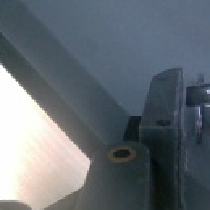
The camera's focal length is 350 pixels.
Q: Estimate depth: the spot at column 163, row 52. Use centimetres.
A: 16 centimetres.
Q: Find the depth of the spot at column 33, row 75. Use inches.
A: 7 inches.
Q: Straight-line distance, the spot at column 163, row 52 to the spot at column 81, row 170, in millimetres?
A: 65 millimetres.
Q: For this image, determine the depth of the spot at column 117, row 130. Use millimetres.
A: 165 millimetres.
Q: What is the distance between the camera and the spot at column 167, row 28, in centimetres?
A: 16 centimetres.
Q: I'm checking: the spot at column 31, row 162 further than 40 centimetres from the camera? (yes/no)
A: No.
